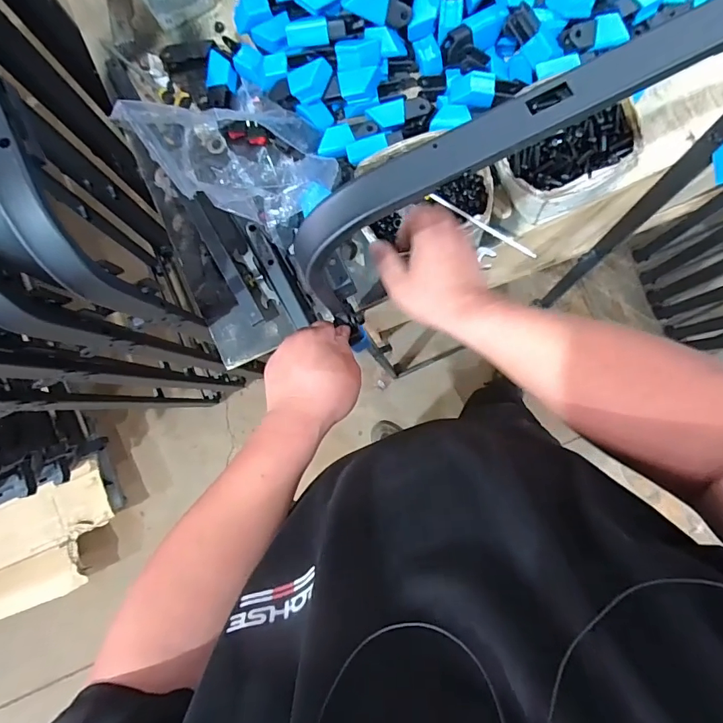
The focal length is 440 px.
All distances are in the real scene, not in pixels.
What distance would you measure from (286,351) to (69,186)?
866mm

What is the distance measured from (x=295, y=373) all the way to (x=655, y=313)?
4.163ft

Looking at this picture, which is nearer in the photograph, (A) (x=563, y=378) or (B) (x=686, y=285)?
(A) (x=563, y=378)

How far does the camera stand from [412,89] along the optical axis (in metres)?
0.613

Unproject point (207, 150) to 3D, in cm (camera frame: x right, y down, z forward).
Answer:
(-22.0, -30.2, 63.5)

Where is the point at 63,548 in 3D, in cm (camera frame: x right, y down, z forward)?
(-86.9, 54.6, 129.4)

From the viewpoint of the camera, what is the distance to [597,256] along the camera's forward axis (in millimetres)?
861

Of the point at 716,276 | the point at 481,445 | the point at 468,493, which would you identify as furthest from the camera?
the point at 716,276

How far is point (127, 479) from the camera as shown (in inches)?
56.76

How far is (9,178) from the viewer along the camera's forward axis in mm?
336

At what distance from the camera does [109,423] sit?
1.418m

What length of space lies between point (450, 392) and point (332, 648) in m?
1.136

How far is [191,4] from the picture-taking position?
0.628 m

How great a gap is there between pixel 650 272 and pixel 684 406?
1177 mm

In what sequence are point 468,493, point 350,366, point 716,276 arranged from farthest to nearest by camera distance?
point 716,276, point 350,366, point 468,493

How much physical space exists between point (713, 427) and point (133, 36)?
852 mm

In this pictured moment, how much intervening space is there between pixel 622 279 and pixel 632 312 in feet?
0.361

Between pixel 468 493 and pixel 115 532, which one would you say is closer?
pixel 468 493

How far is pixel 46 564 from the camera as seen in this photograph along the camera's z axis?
4.260ft

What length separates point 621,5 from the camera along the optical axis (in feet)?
1.867

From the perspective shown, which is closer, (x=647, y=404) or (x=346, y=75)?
(x=647, y=404)

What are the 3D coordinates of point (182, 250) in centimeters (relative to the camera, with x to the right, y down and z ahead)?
(-25.8, -16.0, 64.2)

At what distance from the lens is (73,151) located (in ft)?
2.846
